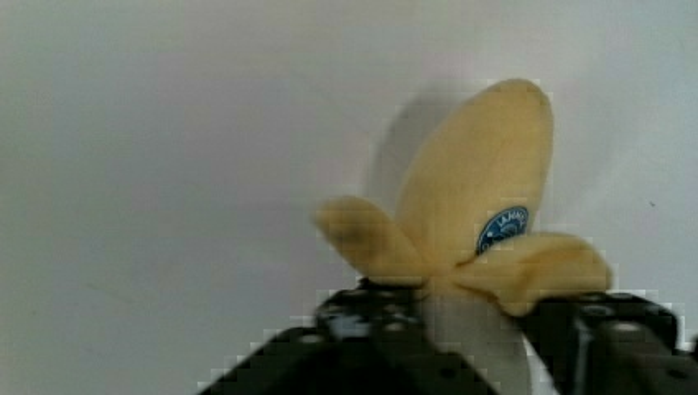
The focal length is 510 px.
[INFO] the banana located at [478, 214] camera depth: 6.2 inches.
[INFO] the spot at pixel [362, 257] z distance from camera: 5.9 inches.
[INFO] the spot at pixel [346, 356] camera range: 4.2 inches.
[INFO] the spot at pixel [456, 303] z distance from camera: 5.8 inches.
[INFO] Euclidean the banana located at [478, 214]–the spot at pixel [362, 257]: 1.5 inches.
